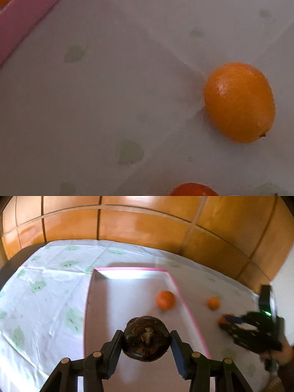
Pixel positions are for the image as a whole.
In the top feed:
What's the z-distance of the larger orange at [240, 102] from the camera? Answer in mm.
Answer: 138 mm
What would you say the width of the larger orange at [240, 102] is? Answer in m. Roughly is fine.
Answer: 0.03 m
